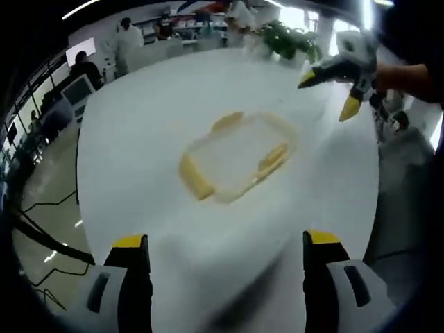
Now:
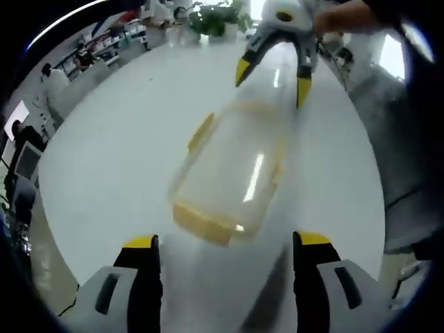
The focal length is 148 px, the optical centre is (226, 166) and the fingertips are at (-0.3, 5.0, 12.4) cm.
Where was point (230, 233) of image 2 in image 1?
[211, 192]
